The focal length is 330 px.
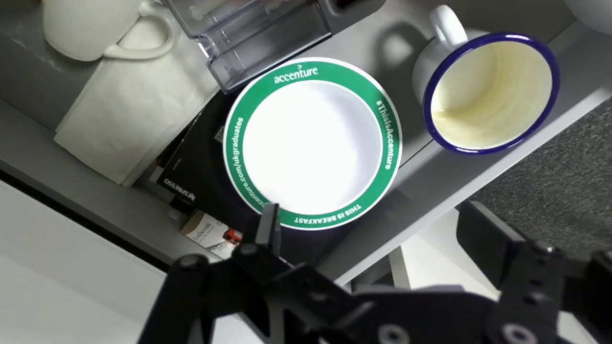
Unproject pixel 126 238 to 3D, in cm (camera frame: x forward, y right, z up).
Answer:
(36.0, -19.2, -7.4)

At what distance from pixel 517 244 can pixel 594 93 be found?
209 mm

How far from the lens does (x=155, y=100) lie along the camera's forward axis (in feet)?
1.07

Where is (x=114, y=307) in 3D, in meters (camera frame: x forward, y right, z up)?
(0.213, -0.122, -0.089)

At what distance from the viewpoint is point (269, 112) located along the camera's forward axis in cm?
29.5

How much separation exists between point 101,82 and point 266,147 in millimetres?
179

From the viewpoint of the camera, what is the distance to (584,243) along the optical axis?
4.143 ft

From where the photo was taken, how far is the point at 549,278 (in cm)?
8.9

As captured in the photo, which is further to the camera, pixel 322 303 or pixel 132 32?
pixel 132 32

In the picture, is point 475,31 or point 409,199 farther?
point 409,199

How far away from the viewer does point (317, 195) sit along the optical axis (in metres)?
0.33

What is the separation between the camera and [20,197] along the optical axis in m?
0.22

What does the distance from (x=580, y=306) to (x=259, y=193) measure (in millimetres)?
250

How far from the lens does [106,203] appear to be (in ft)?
1.19

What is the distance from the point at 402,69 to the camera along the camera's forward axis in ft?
1.01

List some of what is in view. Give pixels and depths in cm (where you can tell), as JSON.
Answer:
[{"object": "white mug", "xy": [91, 28], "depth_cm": 26.6}, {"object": "black box", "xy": [201, 167], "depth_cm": 34.9}, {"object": "green-rimmed white bowl", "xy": [311, 148], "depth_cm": 31.8}, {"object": "enamel mug", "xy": [492, 96], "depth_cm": 30.1}, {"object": "clear plastic organizer", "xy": [267, 38]}]

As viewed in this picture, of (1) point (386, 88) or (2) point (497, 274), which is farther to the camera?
(1) point (386, 88)

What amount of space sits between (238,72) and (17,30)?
0.804 ft
